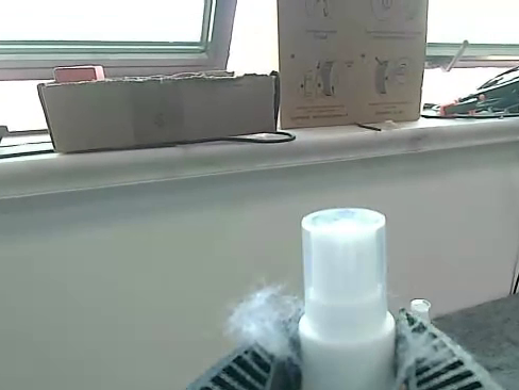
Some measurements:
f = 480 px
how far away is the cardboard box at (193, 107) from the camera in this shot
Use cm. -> The camera is 38.2 cm from the cardboard box at (193, 107).
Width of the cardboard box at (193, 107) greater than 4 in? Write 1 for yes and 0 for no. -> 0
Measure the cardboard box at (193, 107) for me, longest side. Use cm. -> close to 17.3 cm
